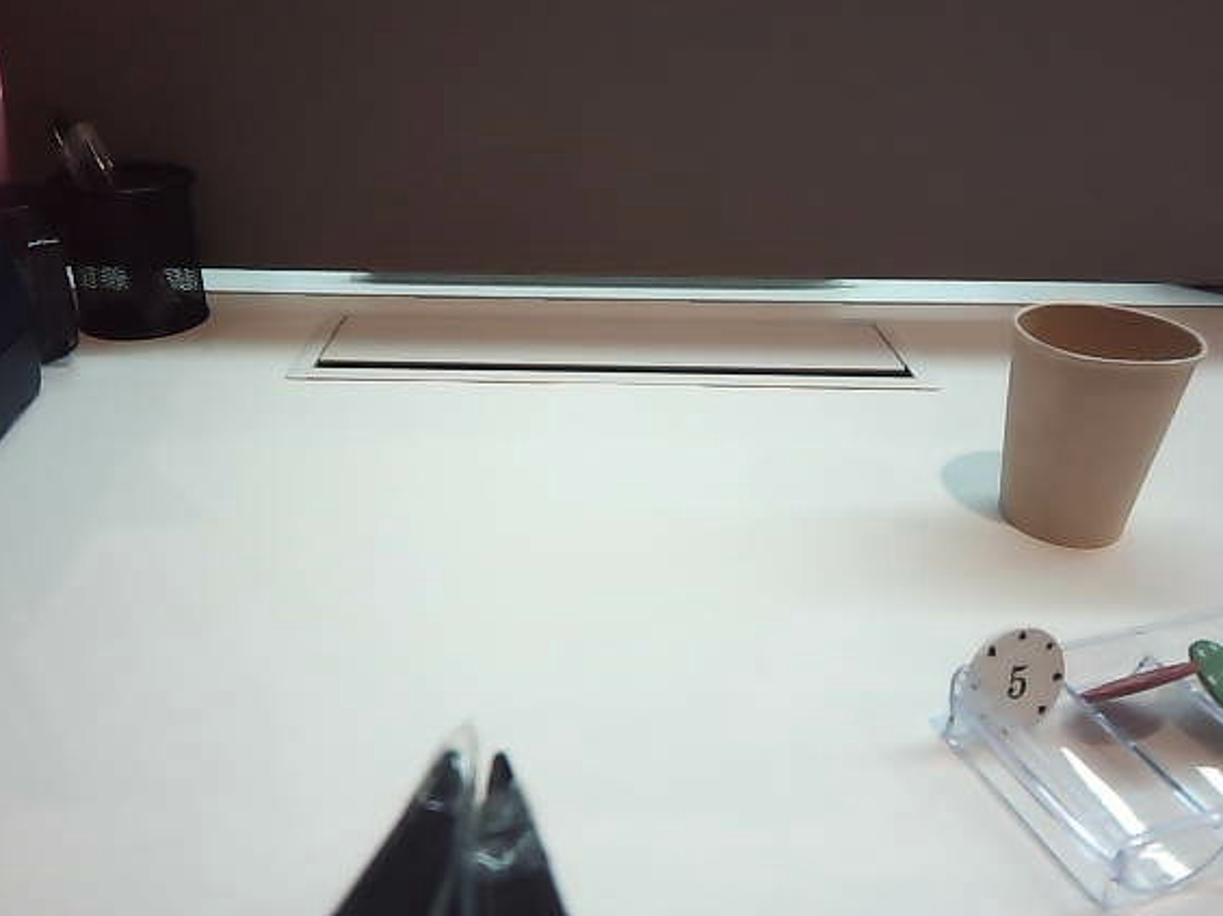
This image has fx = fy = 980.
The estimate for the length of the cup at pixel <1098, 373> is 10.9 cm.
